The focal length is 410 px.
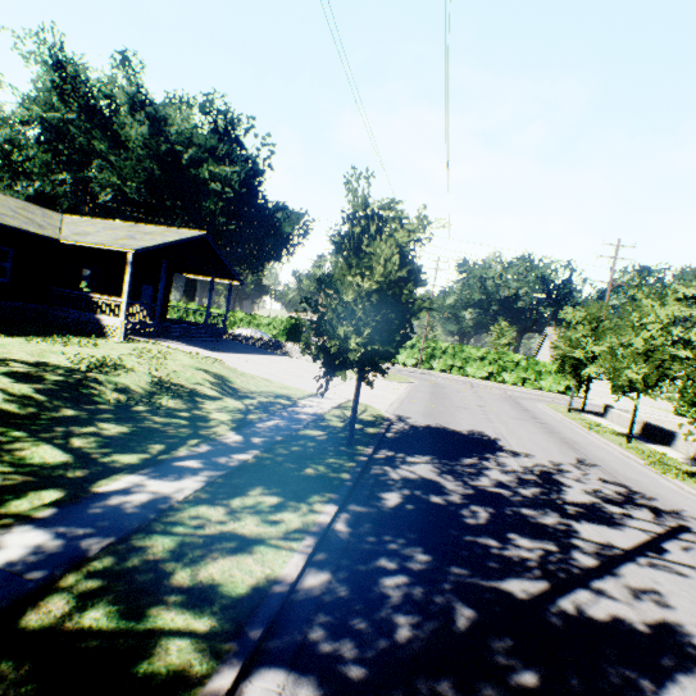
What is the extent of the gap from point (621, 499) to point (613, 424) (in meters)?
16.8

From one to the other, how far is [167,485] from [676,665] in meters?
6.79

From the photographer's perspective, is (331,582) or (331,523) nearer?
(331,582)

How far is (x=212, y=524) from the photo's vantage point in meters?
5.41

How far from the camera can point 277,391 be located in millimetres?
16789

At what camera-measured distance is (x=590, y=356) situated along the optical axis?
2558 cm

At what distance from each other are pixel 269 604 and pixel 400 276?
293 inches

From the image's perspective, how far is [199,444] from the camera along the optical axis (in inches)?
334

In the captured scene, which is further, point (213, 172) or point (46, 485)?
point (213, 172)

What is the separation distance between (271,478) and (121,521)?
8.90 feet

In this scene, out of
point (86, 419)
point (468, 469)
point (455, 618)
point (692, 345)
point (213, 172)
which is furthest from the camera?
point (213, 172)

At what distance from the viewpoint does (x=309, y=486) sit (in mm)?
7321

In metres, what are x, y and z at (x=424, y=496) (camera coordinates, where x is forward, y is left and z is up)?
(8.14, -1.51, -2.96)

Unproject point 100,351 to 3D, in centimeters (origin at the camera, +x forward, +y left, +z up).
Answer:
(1407, 872, -16)

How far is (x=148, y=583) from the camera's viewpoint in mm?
4053

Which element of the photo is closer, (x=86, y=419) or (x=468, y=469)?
(x=86, y=419)

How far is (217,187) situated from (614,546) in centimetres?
6733

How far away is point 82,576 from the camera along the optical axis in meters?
3.98

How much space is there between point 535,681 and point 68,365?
12.7 meters

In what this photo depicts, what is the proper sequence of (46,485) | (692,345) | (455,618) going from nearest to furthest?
(455,618)
(46,485)
(692,345)

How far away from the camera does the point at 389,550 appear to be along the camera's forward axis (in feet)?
19.1

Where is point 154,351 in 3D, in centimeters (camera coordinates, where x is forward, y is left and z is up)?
(1625, 784, -18)

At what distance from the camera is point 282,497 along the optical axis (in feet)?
21.8
